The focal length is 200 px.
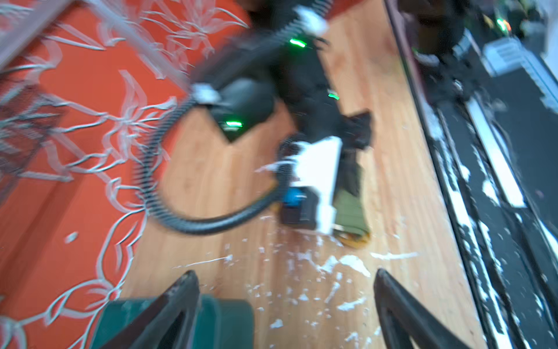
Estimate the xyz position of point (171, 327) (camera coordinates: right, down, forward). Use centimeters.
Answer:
(-4.5, 5.9, 7.8)

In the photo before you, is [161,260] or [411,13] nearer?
[411,13]

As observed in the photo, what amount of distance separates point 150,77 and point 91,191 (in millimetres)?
403

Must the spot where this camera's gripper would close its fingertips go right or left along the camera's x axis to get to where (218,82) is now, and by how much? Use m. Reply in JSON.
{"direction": "left", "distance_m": 0.050}

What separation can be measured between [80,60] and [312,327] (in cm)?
80.9

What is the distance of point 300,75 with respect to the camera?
0.601ft

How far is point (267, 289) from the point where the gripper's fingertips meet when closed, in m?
0.249

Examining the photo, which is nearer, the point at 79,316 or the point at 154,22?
the point at 79,316

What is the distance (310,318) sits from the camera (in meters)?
0.260

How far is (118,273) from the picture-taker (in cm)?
53.1

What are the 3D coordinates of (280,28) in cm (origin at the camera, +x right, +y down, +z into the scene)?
(-0.3, -10.2, 15.3)

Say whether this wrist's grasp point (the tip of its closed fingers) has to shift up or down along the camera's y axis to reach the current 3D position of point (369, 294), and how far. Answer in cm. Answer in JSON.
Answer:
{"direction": "down", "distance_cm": 9.4}

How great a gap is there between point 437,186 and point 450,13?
0.207 m

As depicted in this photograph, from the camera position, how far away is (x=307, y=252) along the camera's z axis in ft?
0.980

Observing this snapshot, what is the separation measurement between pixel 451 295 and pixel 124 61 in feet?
3.032

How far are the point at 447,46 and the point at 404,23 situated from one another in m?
0.137

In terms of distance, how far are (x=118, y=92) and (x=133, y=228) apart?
0.391 metres

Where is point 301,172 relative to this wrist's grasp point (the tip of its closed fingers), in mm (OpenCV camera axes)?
(18, -47, 91)

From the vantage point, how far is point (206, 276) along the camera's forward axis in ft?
1.242

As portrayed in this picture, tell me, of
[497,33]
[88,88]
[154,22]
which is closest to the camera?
[497,33]

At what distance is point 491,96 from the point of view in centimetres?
25.7

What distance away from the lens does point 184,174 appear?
0.571 m

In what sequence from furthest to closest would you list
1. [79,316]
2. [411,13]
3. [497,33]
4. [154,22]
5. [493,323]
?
[154,22] → [79,316] → [497,33] → [411,13] → [493,323]

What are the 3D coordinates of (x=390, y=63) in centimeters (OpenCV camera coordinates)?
(19.8, -18.2, 36.2)

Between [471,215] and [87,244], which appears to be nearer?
[471,215]

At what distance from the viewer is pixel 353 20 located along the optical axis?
1.534ft

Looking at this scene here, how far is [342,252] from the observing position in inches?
10.76
